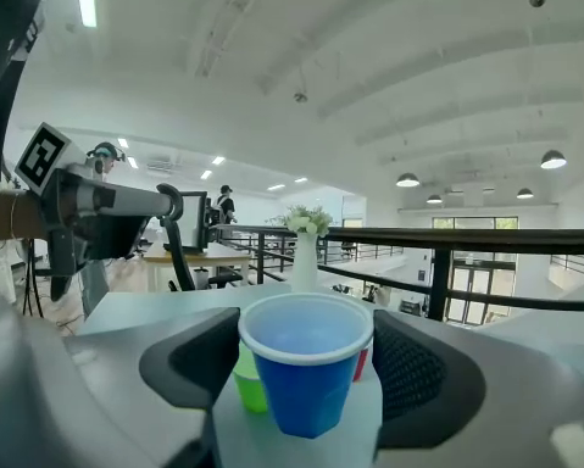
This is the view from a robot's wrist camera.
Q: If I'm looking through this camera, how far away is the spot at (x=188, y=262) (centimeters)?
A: 121.9 centimeters or so.
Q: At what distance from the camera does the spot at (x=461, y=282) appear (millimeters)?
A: Somewhere near 4904 millimeters.
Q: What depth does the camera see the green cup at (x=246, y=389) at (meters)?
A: Around 0.180 meters.
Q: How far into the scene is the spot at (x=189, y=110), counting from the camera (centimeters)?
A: Depth: 248.8 centimeters.
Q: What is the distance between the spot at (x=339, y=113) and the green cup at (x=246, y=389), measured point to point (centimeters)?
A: Estimated: 481.9 centimeters.
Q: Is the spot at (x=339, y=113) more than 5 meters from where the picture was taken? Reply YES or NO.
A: NO
